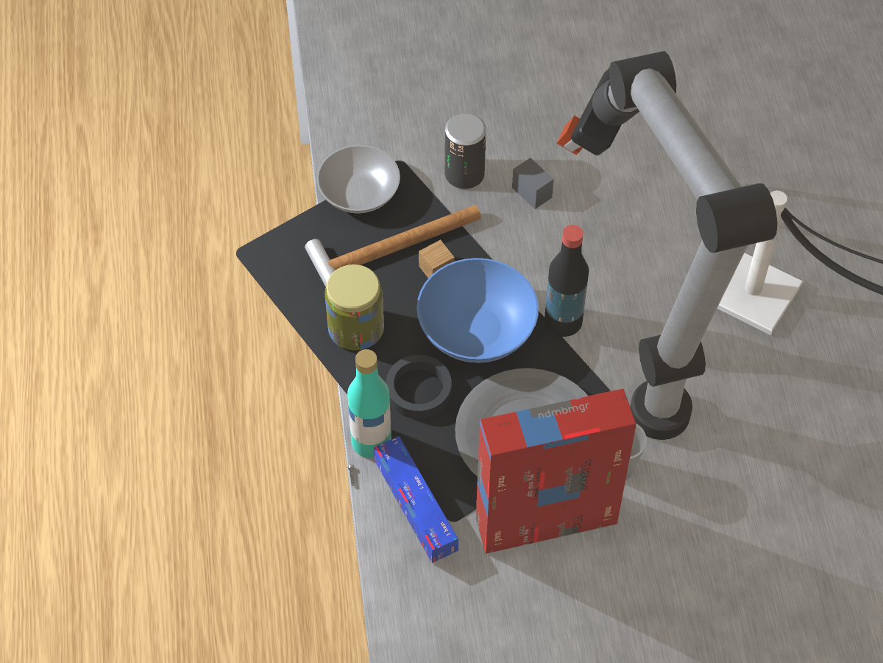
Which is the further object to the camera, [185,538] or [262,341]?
[262,341]

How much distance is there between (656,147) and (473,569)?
2.757 feet

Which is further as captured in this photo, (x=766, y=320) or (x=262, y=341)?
(x=262, y=341)

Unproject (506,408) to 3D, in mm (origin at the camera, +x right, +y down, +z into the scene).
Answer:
(99, 117, 2612)

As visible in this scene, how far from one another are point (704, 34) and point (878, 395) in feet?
2.532

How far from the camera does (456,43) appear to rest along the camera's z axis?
3.026 m

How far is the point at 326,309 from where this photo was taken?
263.1 cm

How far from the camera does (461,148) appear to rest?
2757mm

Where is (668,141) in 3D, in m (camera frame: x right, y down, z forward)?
(0.295, -0.248, 2.240)

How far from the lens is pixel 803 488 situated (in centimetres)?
254.5

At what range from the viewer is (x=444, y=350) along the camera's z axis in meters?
2.603

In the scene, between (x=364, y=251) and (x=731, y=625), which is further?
(x=364, y=251)

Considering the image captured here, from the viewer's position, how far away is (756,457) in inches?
101.32

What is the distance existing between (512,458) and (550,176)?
68.7 cm

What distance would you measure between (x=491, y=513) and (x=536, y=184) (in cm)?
64.5

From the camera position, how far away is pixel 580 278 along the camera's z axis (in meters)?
2.569

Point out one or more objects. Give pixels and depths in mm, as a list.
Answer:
- bowl (477, 309): 2710 mm
- box (552, 469): 2318 mm

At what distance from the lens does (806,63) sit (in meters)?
3.002
